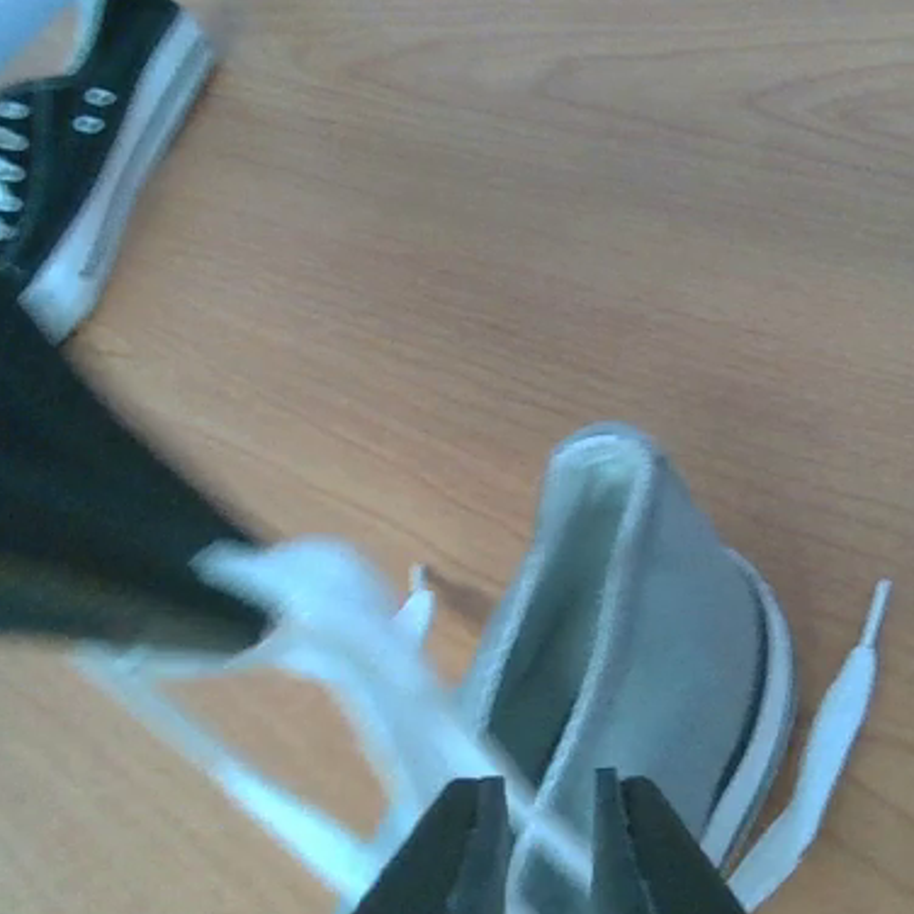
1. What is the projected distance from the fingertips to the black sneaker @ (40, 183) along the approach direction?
about 35.4 centimetres
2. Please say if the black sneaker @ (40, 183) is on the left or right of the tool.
left
